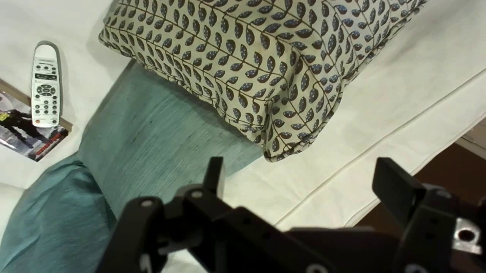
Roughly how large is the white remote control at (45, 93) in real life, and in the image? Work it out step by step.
Physical span ≈ 17.2 cm
Opposite edges: (44, 127), (48, 41)
Span in the image = √((48 - 44)² + (127 - 41)²) = 86 px
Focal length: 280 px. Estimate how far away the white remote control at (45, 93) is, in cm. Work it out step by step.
Depth = focal length × physical span / span in the image = 280 × 17.2 / 86 = 56.0 cm
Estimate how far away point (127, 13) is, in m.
0.452
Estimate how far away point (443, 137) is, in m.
0.505
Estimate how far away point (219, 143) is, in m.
0.452
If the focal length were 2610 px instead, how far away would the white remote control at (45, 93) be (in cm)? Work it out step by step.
Depth = focal length × physical span / span in the image = 2610 × 17.2 / 86 = 522.0 cm
